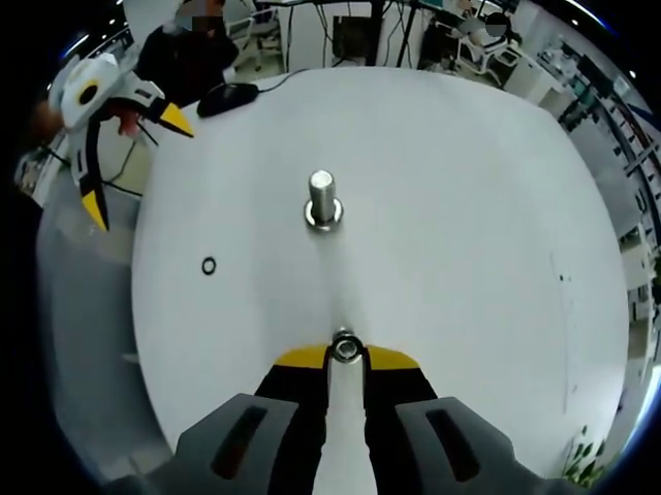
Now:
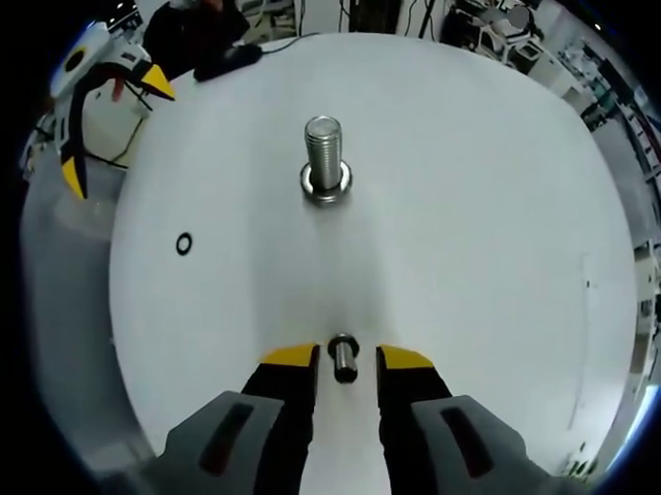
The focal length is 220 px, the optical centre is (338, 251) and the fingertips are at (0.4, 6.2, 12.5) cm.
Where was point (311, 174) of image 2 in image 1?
[312, 209]
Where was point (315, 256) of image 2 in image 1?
[318, 273]
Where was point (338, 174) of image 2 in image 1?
[332, 210]
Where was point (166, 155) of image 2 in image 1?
[181, 187]
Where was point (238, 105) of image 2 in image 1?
[241, 141]
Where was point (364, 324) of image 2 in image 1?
[357, 328]
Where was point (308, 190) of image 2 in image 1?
[310, 221]
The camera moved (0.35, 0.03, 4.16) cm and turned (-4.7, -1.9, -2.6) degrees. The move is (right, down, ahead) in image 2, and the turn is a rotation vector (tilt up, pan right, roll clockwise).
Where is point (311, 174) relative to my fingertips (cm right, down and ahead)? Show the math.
In image 1: (312, 209)
Lens distortion: too large to triangulate
Depth by eye ≈ 13.7 cm
Right of the camera ≈ -1.8 cm
Down from the camera ≈ -5.1 cm
From the fingertips = (right, down, depth) - fingertips = (-1.8, -5.1, 13.7) - (0.4, 6.2, 12.5) = (-2.2, -11.3, 1.2) cm
Between the fingers? no
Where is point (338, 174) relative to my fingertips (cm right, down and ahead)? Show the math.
In image 1: (332, 210)
Lens distortion: too large to triangulate
Depth by eye ≈ 13.2 cm
Right of the camera ≈ 0.0 cm
Down from the camera ≈ -4.8 cm
From the fingertips = (right, down, depth) - fingertips = (0.0, -4.8, 13.2) - (0.4, 6.2, 12.5) = (-0.4, -11.0, 0.7) cm
Between the fingers? no
